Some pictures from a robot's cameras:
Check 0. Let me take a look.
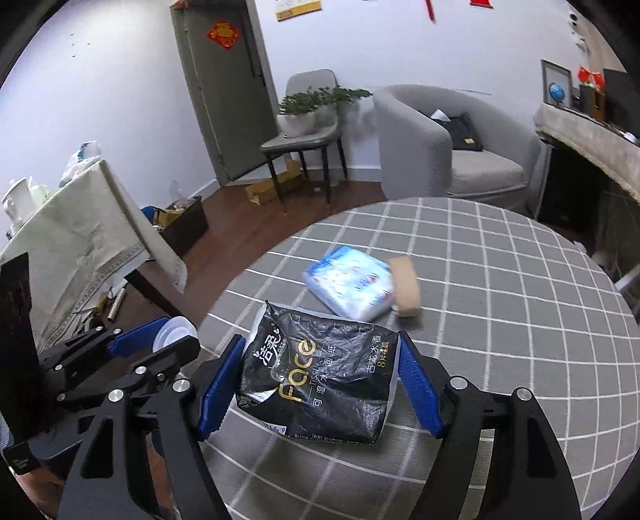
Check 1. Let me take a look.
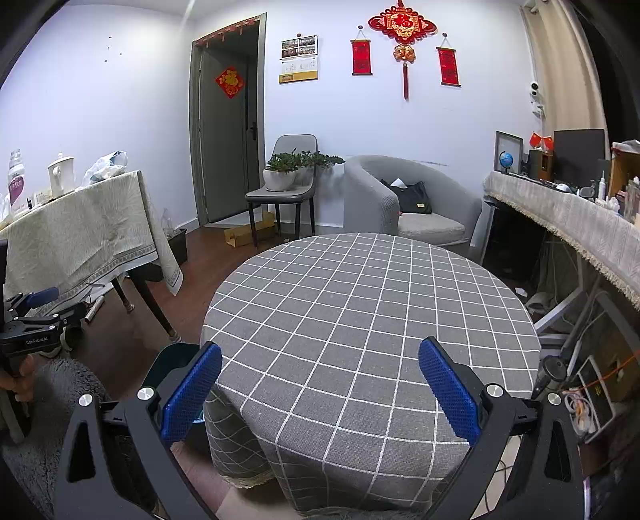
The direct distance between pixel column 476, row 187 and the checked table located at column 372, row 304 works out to 65 in.
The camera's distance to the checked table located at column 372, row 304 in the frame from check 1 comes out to 13 in.
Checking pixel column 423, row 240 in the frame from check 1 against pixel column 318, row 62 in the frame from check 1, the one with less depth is pixel column 423, row 240 in the frame from check 1.
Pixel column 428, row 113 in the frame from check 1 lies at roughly 52 in from the camera.
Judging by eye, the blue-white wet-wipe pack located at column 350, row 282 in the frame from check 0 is 8 in from the camera.
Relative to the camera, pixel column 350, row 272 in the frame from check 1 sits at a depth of 16 in.
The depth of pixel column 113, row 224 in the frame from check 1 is 20 in.
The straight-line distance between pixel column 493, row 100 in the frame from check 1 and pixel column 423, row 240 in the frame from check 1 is 51 in.
